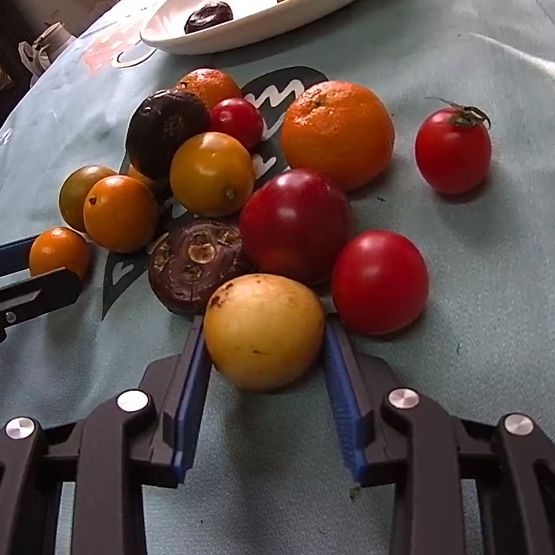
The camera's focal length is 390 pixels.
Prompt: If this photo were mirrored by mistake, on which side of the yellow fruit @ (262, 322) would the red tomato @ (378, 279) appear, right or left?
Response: Left.

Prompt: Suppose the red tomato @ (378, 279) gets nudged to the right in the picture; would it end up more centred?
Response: No.

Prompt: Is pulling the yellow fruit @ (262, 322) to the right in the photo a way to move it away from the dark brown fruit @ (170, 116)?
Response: Yes.

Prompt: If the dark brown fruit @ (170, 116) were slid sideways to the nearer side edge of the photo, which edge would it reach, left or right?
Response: Left.

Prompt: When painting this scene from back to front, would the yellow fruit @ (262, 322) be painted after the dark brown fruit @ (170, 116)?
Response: Yes.

